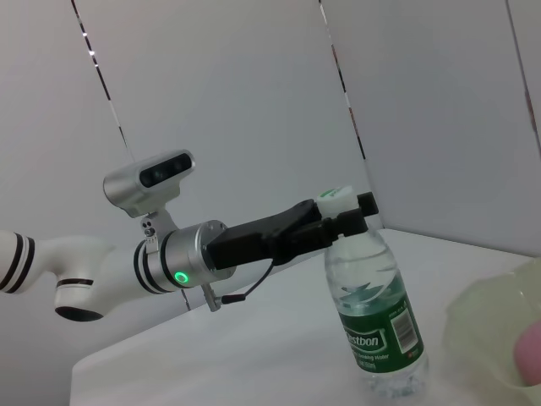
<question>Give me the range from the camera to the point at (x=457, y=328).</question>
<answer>The camera is 0.452 m from the point at (x=457, y=328).</answer>
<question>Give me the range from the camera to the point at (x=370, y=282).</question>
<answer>The camera is 0.417 m from the point at (x=370, y=282).</answer>
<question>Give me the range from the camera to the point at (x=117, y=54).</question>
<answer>The camera is 0.822 m from the point at (x=117, y=54).</answer>
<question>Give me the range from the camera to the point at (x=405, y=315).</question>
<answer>The camera is 0.423 m from the point at (x=405, y=315).</answer>
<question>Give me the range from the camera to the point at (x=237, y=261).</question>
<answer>The camera is 0.461 m from the point at (x=237, y=261).</answer>
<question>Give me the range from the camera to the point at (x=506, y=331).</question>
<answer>The camera is 0.481 m from the point at (x=506, y=331).</answer>
